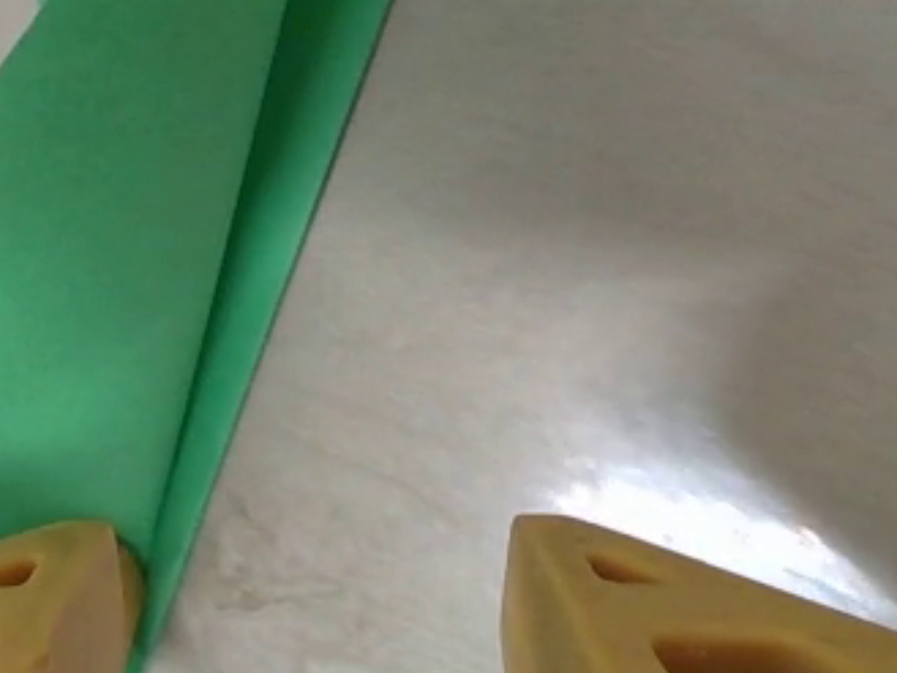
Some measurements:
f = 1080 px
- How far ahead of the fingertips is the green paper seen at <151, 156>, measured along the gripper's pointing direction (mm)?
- 31 mm.
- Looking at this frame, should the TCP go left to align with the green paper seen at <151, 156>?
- Yes.
